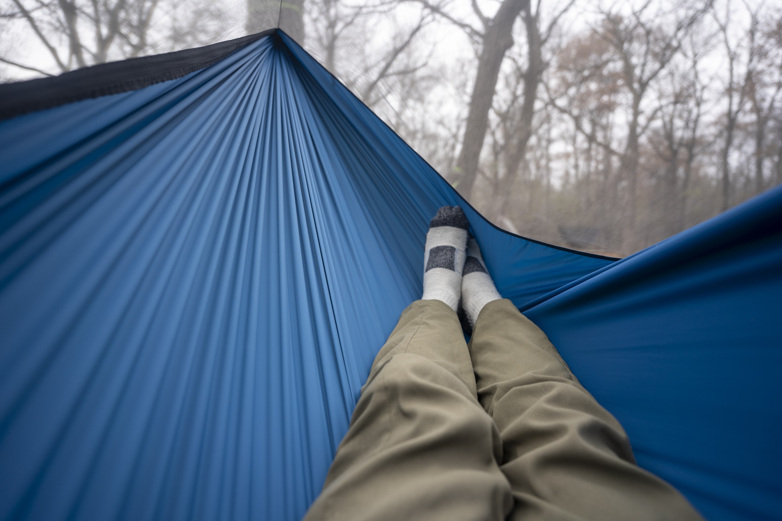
Measure the width of the striped sock @ column 445, row 255 from the image. Tell me briefly.
3.7 inches
Can you tell how far the striped sock @ column 445, row 255 is from the camera? Answer in a sentence.
It's 38.3 inches away.
